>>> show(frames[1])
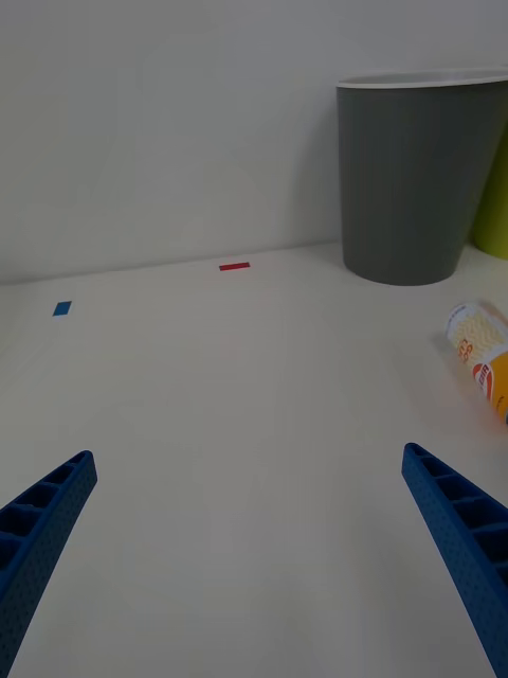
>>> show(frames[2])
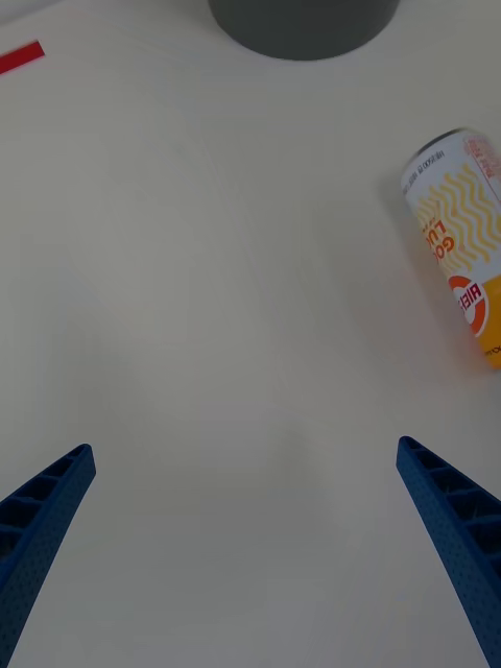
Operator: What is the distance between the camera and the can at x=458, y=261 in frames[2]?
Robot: about 22.4 cm
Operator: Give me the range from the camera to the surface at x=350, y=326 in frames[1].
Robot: about 47.1 cm
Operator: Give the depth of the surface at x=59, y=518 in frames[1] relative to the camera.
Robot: about 10.8 cm
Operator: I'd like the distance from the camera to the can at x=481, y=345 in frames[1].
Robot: about 36.0 cm
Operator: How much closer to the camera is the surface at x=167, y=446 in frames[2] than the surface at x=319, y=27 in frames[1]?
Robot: 27.5 cm
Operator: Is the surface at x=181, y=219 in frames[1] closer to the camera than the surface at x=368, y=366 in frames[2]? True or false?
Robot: false
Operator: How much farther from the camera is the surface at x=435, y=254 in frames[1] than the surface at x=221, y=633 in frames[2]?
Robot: 31.0 cm
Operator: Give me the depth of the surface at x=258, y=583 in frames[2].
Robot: about 21.1 cm
